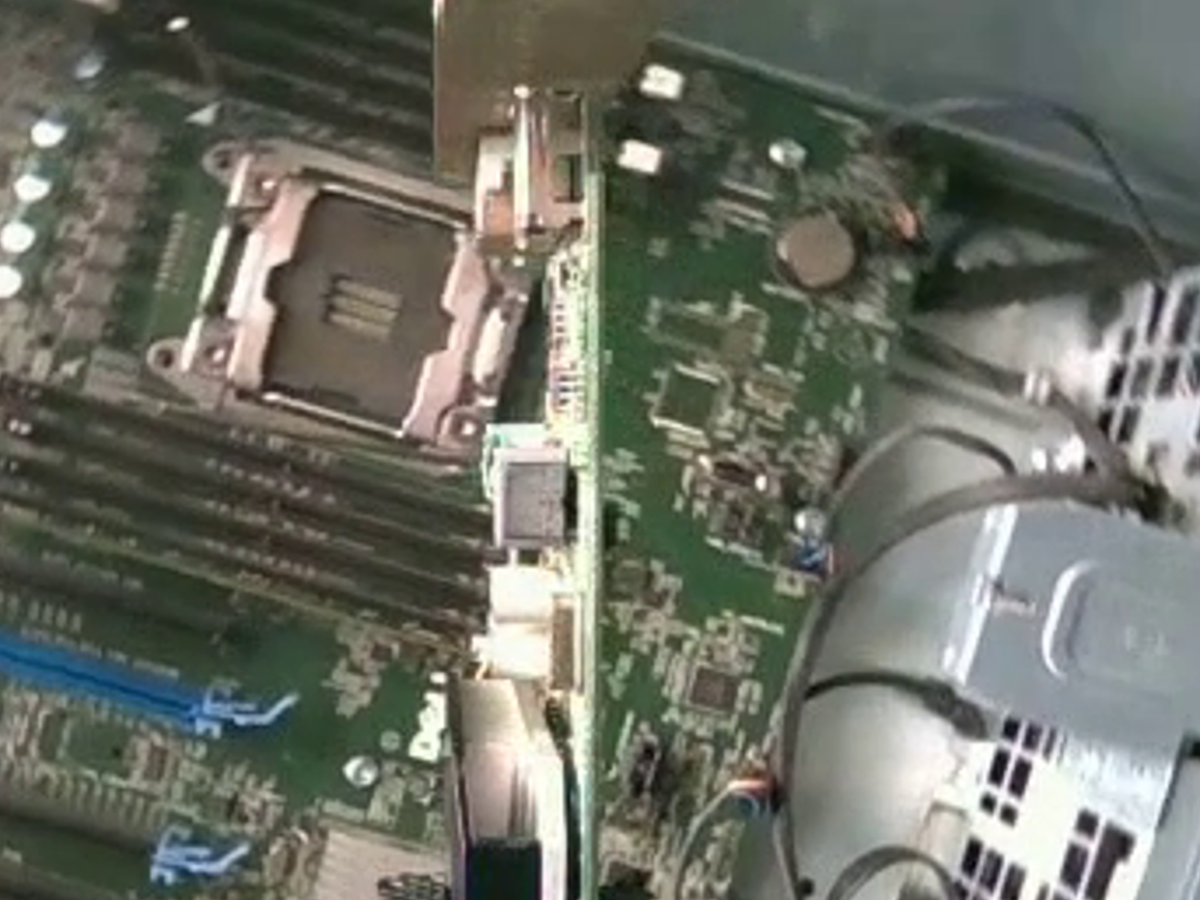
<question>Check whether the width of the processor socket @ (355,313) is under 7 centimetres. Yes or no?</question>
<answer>no</answer>
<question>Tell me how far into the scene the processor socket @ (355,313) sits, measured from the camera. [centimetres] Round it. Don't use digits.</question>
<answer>thirty-seven centimetres</answer>
